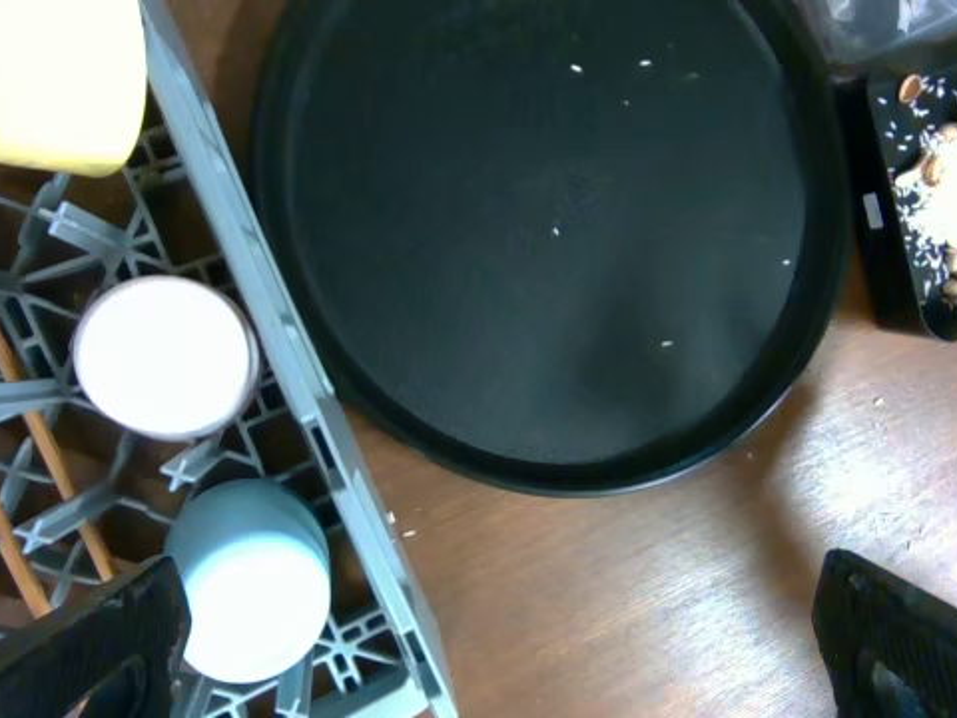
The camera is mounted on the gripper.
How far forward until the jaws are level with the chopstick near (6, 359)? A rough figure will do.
Approx. 8 inches
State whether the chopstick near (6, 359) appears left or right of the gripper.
Left
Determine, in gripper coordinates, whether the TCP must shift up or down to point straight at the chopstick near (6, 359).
Down
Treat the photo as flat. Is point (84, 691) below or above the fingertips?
Below
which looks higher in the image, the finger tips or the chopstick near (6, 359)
The chopstick near (6, 359)
